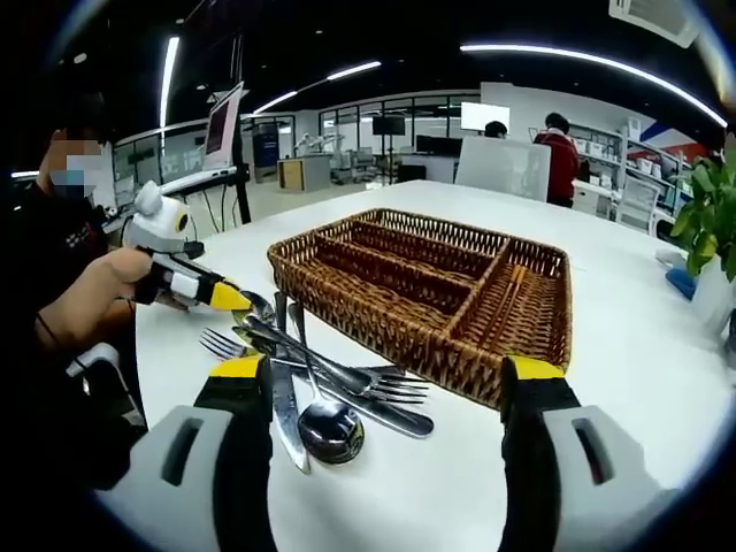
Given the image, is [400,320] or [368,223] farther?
[368,223]

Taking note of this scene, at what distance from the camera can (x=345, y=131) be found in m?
5.428

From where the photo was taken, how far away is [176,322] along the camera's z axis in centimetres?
22.4

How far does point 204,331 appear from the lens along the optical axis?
0.715 ft

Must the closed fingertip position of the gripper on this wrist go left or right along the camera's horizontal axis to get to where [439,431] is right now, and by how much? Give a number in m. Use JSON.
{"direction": "right", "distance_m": 0.030}

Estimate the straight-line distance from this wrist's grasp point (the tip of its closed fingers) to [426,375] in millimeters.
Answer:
71

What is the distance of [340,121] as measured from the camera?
17.600 ft

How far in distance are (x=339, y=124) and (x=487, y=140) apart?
5450mm

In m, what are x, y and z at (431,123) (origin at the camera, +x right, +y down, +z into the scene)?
(1.175, -3.110, 4.934)

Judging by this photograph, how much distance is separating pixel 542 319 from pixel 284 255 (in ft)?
1.126

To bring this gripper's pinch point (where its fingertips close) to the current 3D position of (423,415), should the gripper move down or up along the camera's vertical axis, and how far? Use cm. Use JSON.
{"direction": "down", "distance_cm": 5.9}

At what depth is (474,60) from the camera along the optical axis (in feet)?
10.032

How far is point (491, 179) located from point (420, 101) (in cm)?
508.8

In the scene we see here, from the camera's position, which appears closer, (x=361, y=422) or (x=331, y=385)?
(x=361, y=422)

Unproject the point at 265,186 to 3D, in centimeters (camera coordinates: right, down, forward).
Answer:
(-284.8, -175.0, 532.4)

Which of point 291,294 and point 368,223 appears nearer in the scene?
point 291,294

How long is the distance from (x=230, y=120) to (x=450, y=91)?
18.362ft

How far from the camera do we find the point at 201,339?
0.676 feet

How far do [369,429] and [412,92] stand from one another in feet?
20.344

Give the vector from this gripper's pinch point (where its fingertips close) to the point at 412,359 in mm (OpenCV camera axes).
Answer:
(14, 27, 56)

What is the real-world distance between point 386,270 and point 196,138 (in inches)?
243.32

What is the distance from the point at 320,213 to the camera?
0.635 metres

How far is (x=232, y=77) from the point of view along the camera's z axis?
1.675ft

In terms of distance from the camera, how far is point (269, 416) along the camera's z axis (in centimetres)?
7.9

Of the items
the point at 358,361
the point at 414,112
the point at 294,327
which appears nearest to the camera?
the point at 358,361

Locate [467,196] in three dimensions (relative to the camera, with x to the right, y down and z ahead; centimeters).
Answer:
(32.2, -23.1, 84.8)

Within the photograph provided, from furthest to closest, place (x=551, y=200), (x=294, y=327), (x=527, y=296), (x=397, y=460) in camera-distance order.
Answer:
1. (x=551, y=200)
2. (x=527, y=296)
3. (x=294, y=327)
4. (x=397, y=460)
